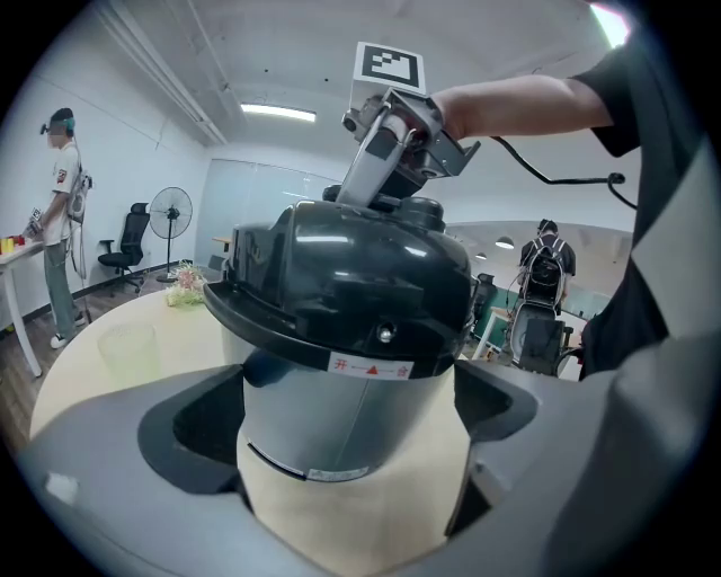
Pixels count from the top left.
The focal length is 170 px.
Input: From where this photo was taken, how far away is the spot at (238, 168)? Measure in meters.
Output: Around 2.79 meters
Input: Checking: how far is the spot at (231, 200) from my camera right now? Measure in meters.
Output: Around 2.92 meters
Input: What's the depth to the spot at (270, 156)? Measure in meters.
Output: Around 2.94 meters
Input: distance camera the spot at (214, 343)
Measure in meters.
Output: Around 0.28 meters
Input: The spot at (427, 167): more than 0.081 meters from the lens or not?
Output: Yes
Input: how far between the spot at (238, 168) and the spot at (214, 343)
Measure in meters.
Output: Around 4.32 meters
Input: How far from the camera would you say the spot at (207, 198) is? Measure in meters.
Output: Around 2.74 meters
